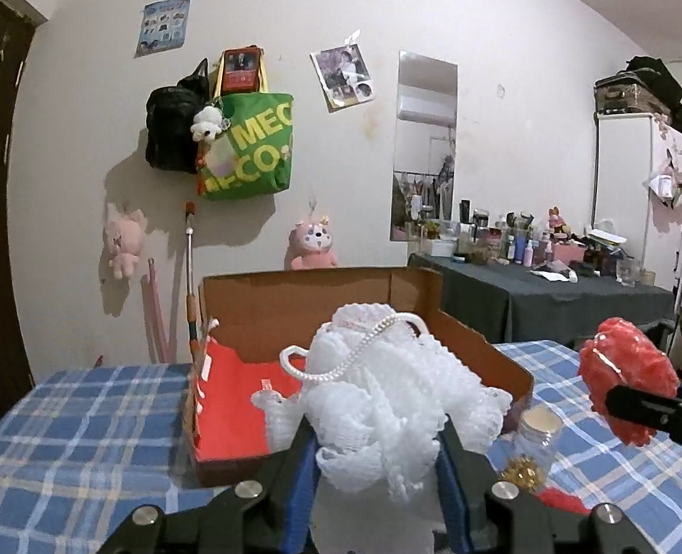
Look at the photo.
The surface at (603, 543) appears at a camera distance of 40 millimeters.
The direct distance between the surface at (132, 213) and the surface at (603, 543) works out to 1489 millimeters.
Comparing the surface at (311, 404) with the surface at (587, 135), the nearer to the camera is the surface at (311, 404).
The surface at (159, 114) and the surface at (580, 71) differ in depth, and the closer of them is the surface at (159, 114).
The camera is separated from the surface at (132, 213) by 1212 millimeters.
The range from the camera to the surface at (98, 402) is 383 millimeters.
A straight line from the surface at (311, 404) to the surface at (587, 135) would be 2334 millimeters long.
